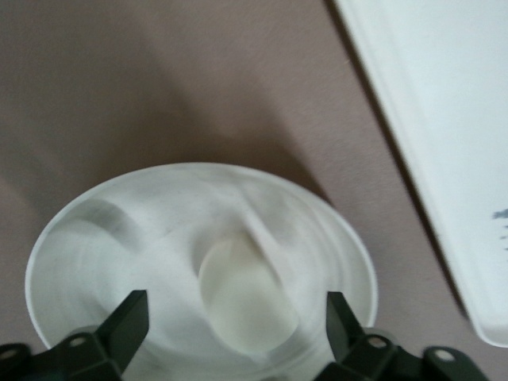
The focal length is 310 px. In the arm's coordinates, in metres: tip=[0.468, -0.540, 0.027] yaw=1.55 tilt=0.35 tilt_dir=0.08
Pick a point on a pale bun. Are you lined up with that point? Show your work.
Pale bun: pixel (242, 294)
Going straight down, the gripper lands at: (237, 302)
Gap right in the picture ≈ 0.003 m
Gap up in the picture ≈ 0.001 m
Picture right, in the arm's axes = (cos(yaw), sin(yaw)) = (cos(1.55), sin(1.55)) = (0.021, 1.000)
Picture up, in the arm's axes = (-sin(yaw), cos(yaw)) = (-1.000, 0.021)
Move = gap right × picture right + gap up × picture up = 0.003 × (0.021, 1.000) + 0.001 × (-1.000, 0.021) = (-0.001, 0.003) m
New position = tip + move = (0.468, -0.540) + (-0.001, 0.003) = (0.467, -0.537) m
Distance to move = √((-0.001)² + 0.003²) = 0.003 m
Lined up (within 0.02 m)? 0.003 < 0.02, so yes
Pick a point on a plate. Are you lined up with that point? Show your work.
Plate: pixel (96, 239)
Going straight down, the gripper lands at: (237, 302)
Gap right in the picture ≈ -0.078 m
Gap up in the picture ≈ 0.032 m
Picture right, in the arm's axes = (cos(yaw), sin(yaw)) = (cos(1.55), sin(1.55)) = (0.021, 1.000)
Picture up, in the arm's axes = (-sin(yaw), cos(yaw)) = (-1.000, 0.021)
Move = gap right × picture right + gap up × picture up = -0.078 × (0.021, 1.000) + 0.032 × (-1.000, 0.021) = (-0.034, -0.077) m
New position = tip + move = (0.468, -0.540) + (-0.034, -0.077) = (0.434, -0.617) m
Distance to move = √((-0.034)² + (-0.077)²) = 0.084 m
Lined up (within 0.02 m)? 0.084 ≥ 0.02, so no
